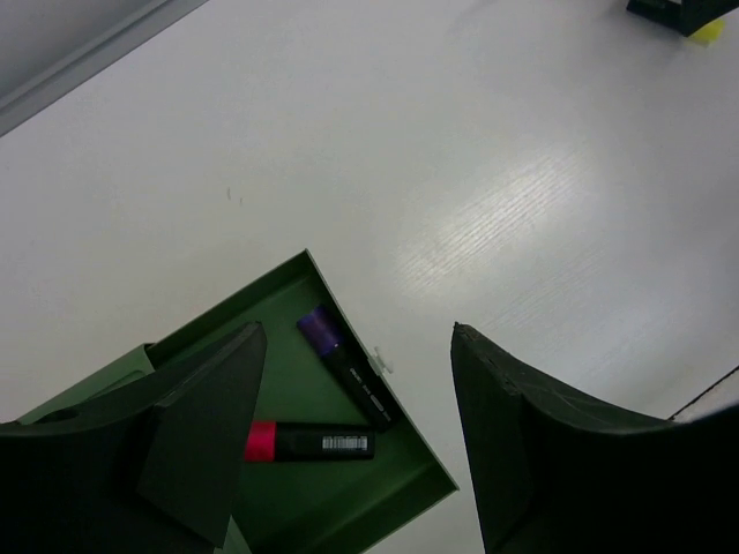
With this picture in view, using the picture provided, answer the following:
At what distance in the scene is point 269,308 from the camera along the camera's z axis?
35.0 centimetres

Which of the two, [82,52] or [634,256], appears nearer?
[634,256]

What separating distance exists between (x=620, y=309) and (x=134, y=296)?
1.764 feet

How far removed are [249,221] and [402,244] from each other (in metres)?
0.174

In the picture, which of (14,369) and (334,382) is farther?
(14,369)

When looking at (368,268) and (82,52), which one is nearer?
(368,268)

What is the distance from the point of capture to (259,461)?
32.8cm

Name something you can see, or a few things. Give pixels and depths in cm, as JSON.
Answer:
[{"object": "green tray", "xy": [370, 491], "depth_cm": 33.6}]

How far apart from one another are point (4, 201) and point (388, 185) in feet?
1.461

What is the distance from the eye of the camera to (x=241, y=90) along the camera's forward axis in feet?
1.730

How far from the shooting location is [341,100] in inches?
20.60

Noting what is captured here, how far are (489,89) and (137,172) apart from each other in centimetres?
41.7

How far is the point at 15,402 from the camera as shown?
0.495 metres

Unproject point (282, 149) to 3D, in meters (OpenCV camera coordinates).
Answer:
(-0.105, -0.147, 0.519)

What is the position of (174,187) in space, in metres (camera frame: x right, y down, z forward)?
(-0.228, -0.103, 0.517)

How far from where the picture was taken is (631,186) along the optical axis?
505 mm

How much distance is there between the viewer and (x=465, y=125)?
0.517 meters

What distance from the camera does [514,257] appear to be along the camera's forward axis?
1.636ft
